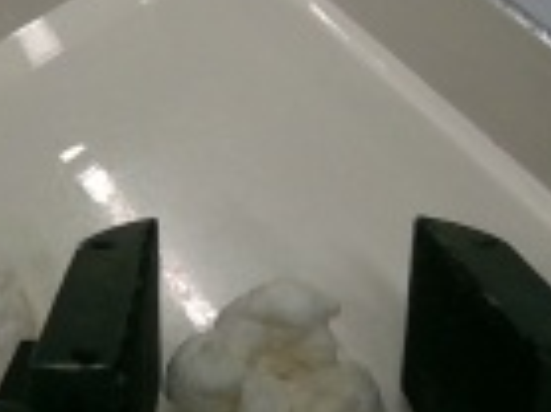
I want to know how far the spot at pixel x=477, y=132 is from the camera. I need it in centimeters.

About 13.2 cm.

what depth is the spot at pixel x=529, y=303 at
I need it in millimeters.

About 76 mm.

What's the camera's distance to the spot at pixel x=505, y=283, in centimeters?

About 8.0 cm.

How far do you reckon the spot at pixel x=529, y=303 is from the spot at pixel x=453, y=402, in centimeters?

About 1.3 cm.

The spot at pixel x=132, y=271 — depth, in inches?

About 3.3 in.

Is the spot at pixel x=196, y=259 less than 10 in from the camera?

Yep.

